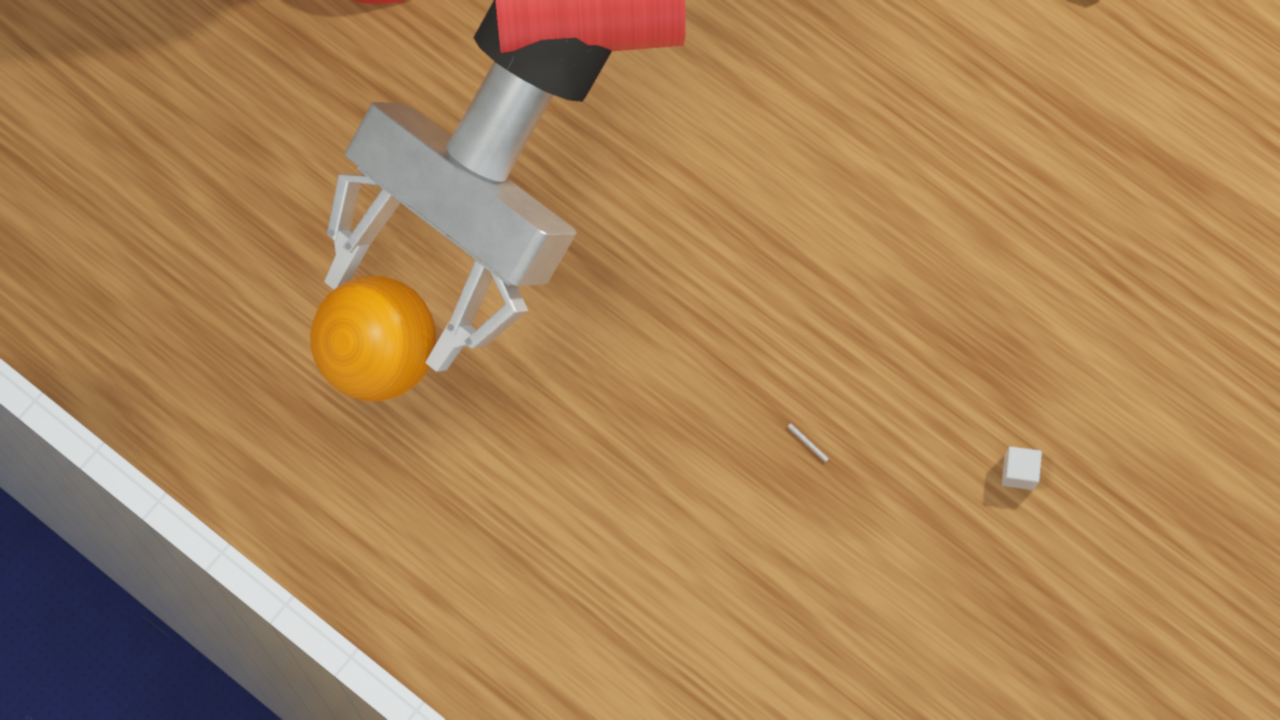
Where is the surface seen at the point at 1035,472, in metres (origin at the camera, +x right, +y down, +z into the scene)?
(0.279, 0.079, 1.683)

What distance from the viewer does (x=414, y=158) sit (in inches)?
57.57

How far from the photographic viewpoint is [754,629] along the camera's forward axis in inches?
65.77

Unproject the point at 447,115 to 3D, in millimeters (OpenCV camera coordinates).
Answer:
(-144, -183, 1790)

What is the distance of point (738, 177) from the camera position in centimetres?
177.6

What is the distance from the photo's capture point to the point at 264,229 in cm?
176.0

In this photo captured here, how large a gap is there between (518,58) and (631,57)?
404 mm

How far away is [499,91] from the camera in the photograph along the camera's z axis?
4.710ft

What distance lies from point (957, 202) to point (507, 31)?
49.5cm

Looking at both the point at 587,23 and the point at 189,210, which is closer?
the point at 587,23

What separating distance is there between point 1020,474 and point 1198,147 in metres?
0.30

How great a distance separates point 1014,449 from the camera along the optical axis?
1.69 meters

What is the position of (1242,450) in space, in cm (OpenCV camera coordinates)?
(43.2, 6.5, 171.3)

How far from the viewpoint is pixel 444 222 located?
57.32 inches

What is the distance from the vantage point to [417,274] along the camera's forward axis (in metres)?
1.75

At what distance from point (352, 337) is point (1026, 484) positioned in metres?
0.51

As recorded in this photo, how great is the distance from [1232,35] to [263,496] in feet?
2.64

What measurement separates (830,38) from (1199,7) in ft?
0.93

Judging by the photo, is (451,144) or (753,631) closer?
(451,144)

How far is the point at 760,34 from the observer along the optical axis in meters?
1.81
